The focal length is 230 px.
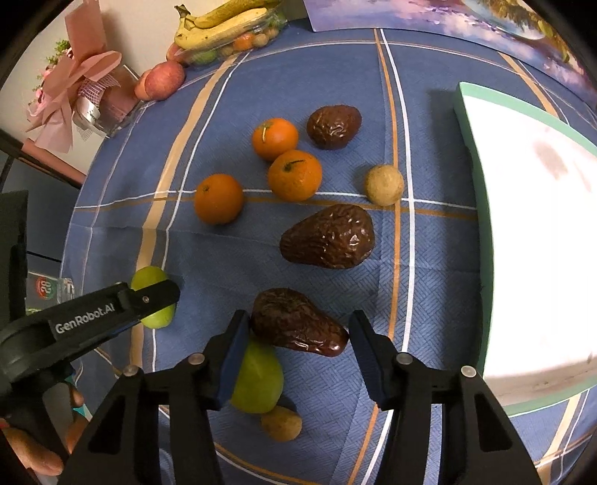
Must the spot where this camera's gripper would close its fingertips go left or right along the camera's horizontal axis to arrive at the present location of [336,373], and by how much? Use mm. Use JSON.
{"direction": "right", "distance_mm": 23}

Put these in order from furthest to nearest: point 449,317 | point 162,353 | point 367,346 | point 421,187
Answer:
1. point 162,353
2. point 421,187
3. point 449,317
4. point 367,346

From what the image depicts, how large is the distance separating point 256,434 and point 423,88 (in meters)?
0.322

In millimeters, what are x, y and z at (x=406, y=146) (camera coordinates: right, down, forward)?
(81, -82, 143)

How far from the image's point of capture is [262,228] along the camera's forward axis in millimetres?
162

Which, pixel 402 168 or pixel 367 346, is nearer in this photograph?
pixel 367 346

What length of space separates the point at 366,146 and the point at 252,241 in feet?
0.363

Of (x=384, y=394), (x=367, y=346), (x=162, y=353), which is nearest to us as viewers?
(x=384, y=394)

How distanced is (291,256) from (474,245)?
12.1cm

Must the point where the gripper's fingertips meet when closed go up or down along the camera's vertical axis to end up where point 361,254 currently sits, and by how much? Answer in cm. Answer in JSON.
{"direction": "up", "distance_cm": 3.7}

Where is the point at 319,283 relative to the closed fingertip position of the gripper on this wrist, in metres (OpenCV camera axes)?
(0.013, -0.019, 0.013)

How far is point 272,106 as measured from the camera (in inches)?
7.42

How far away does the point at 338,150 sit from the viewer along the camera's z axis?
159 mm

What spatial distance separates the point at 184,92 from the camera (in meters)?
0.266

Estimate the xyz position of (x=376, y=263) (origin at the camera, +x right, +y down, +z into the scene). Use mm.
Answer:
(48, 5, 134)

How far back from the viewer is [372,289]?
0.132 meters

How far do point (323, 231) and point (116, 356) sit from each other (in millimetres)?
278

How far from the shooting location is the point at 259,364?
117 mm

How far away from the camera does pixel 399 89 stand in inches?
5.99

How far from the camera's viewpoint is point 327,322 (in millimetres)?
121

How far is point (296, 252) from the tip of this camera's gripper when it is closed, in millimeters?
39

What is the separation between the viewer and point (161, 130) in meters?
0.252

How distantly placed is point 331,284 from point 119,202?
0.308 m

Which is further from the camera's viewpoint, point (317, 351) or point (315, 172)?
point (315, 172)

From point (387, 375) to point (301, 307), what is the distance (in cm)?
6.3

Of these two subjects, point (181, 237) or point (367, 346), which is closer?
point (367, 346)

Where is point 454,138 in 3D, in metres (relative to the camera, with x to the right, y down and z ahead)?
(0.124, -0.093, 0.132)
